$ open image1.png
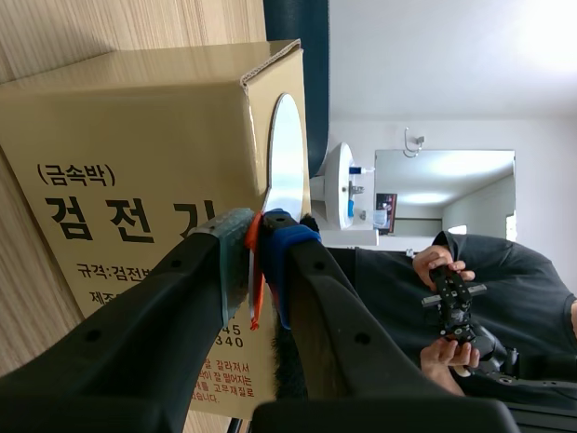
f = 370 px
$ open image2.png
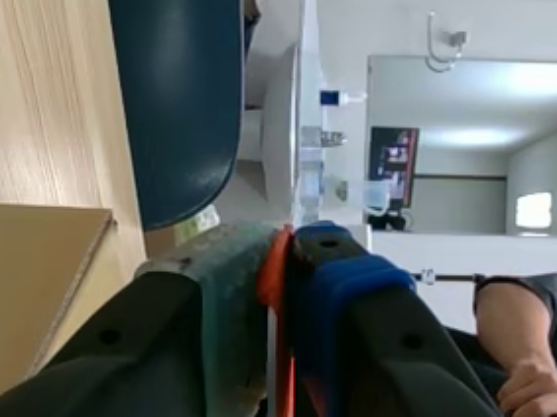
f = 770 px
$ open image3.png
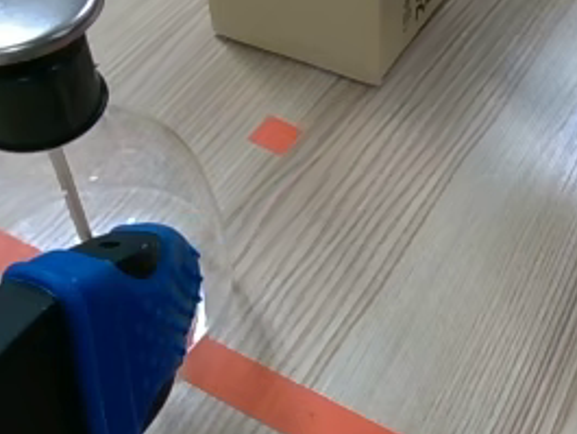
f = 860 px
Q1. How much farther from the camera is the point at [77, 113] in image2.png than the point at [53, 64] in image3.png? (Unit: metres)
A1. 0.26 metres

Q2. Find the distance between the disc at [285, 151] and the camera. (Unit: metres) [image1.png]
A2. ~0.15 metres

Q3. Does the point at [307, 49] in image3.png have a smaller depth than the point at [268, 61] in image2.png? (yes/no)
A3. Yes

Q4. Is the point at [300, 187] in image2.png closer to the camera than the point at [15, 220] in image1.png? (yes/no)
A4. No

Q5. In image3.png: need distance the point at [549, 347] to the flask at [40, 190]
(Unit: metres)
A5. ~0.19 metres

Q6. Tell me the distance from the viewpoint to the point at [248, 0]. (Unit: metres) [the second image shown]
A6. ~2.43 metres

